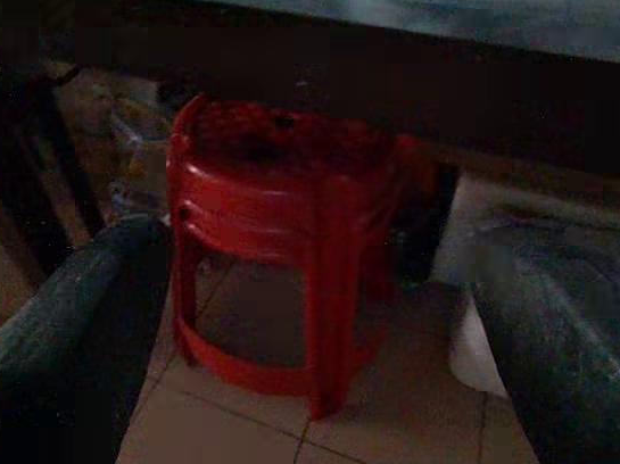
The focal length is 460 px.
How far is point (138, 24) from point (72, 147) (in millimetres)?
681

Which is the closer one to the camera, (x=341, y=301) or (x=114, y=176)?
(x=341, y=301)

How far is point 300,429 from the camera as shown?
78.4cm

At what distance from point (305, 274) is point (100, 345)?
0.508m

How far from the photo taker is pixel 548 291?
0.241 ft

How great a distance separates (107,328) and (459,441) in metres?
0.824

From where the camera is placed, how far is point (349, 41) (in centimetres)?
24.7

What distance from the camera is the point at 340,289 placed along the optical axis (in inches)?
23.61

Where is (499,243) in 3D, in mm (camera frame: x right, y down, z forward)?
(36, 2, 88)

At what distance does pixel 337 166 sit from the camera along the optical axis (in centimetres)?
52.2

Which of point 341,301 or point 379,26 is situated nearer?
point 379,26

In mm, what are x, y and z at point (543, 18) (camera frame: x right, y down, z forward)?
(106, -97, 207)

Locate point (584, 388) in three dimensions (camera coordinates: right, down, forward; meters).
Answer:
(0.038, 0.022, 0.065)

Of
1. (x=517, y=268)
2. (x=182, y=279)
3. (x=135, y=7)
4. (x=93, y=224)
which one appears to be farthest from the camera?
(x=93, y=224)

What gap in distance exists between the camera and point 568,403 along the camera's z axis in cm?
6.9

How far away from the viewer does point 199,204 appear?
560 millimetres

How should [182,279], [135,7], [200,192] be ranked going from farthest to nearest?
[182,279], [200,192], [135,7]

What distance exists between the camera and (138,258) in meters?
0.078

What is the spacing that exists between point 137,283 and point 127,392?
18mm

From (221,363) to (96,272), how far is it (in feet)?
2.262

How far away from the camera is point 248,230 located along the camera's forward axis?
53.7 cm

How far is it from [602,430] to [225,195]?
1.611 feet
